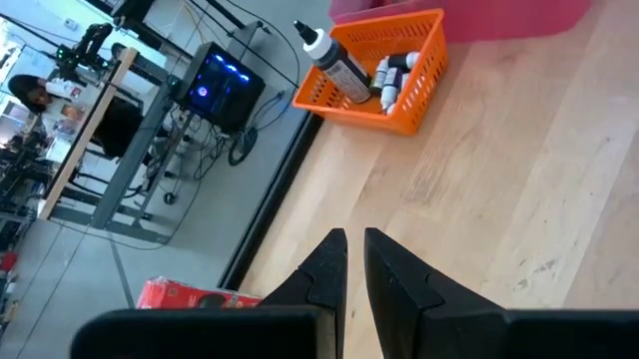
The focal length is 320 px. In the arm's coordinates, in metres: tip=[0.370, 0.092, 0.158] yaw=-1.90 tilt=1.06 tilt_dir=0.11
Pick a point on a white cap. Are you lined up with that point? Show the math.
White cap: pixel (318, 48)
Going straight down, the gripper lands at: (484, 311)
Offset right in the picture ≈ -0.070 m
Offset up in the picture ≈ 0.242 m
Picture right, in the arm's axes = (cos(yaw), sin(yaw)) = (cos(-1.90), sin(-1.90)) = (-0.323, -0.946)
Picture up, in the arm's axes = (-sin(yaw), cos(yaw)) = (0.946, -0.323)
Move = offset right × picture right + offset up × picture up = -0.070 × (-0.323, -0.946) + 0.242 × (0.946, -0.323) = (0.252, -0.012) m
Target = tip + move = (0.370, 0.092) + (0.252, -0.012) = (0.622, 0.080) m
Distance to move = √(0.252² + (-0.012)²) = 0.252 m
Lined up (within 0.02 m)? 0.252 ≥ 0.02, so no
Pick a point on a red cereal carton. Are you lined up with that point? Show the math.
Red cereal carton: pixel (167, 294)
Going straight down, the gripper lands at: (484, 311)
Offset right in the picture ≈ -0.236 m
Offset up in the picture ≈ 0.026 m
Picture right, in the arm's axes = (cos(yaw), sin(yaw)) = (cos(-1.90), sin(-1.90)) = (-0.323, -0.946)
Picture up, in the arm's axes = (-sin(yaw), cos(yaw)) = (0.946, -0.323)
Move = offset right × picture right + offset up × picture up = -0.236 × (-0.323, -0.946) + 0.026 × (0.946, -0.323) = (0.101, 0.215) m
Target = tip + move = (0.370, 0.092) + (0.101, 0.215) = (0.471, 0.307) m
Distance to move = √(0.101² + 0.215²) = 0.238 m
Lined up (within 0.02 m)? 0.238 ≥ 0.02, so no
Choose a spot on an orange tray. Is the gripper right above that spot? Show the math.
Orange tray: pixel (377, 38)
Going straight down, the gripper lands at: (484, 311)
Offset right in the picture ≈ -0.026 m
Offset up in the picture ≈ 0.277 m
Picture right, in the arm's axes = (cos(yaw), sin(yaw)) = (cos(-1.90), sin(-1.90)) = (-0.323, -0.946)
Picture up, in the arm's axes = (-sin(yaw), cos(yaw)) = (0.946, -0.323)
Move = offset right × picture right + offset up × picture up = -0.026 × (-0.323, -0.946) + 0.277 × (0.946, -0.323) = (0.270, -0.065) m
Target = tip + move = (0.370, 0.092) + (0.270, -0.065) = (0.640, 0.027) m
Distance to move = √(0.270² + (-0.065)²) = 0.278 m
Lined up (within 0.02 m)? 0.278 ≥ 0.02, so no
